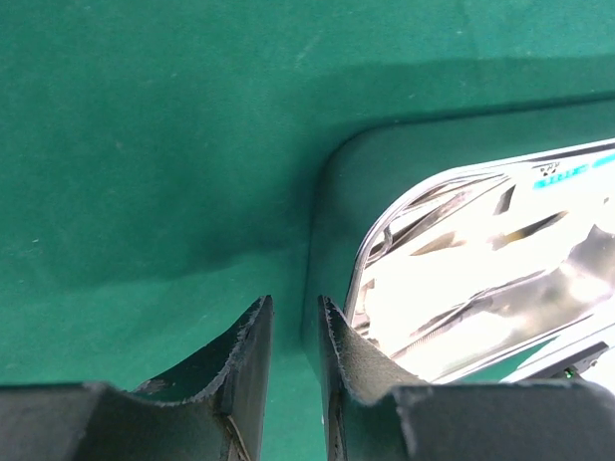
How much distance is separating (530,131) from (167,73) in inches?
5.12

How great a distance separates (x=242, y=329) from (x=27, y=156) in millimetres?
75

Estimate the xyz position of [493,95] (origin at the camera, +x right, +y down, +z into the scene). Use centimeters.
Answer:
(7.9, -5.7, 16.2)

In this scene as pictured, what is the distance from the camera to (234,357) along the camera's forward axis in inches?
3.47

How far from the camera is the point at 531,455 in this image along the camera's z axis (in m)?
0.030

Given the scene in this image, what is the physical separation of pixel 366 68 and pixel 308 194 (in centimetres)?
5.1

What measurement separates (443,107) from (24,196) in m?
0.148

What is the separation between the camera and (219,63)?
11.1 centimetres

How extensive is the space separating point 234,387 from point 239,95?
0.084 meters

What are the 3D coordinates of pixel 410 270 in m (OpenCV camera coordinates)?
(0.053, 0.021, 0.200)

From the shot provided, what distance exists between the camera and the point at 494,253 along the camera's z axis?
230 mm

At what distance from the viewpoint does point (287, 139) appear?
0.445 ft

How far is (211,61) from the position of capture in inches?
4.33

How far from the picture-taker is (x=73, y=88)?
0.101 metres

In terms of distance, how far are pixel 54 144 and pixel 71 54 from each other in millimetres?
25

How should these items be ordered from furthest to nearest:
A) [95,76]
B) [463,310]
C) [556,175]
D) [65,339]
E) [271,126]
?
1. [463,310]
2. [556,175]
3. [65,339]
4. [271,126]
5. [95,76]

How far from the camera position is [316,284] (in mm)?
173

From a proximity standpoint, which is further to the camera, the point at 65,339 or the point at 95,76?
the point at 65,339

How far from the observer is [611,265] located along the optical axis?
277mm

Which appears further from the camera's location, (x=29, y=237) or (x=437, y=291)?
(x=437, y=291)

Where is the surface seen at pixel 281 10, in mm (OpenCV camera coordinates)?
(-7, -62, 109)

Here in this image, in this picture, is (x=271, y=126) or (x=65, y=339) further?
(x=65, y=339)

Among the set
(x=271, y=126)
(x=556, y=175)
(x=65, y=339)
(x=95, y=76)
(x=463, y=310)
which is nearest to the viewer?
(x=95, y=76)
